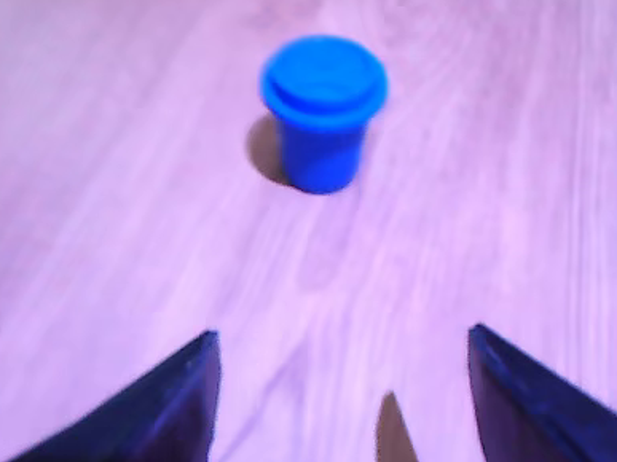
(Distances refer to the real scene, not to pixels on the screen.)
| distance between the spot at (566, 50) and the spot at (303, 133) | 13.1 cm |
| distance between the spot at (270, 53) and the spot at (137, 172) | 7.3 cm |
| distance between the spot at (501, 427) and the spot at (236, 297) | 10.7 cm |
| the spot at (137, 172) compared to the spot at (566, 50), nearer | The spot at (137, 172) |
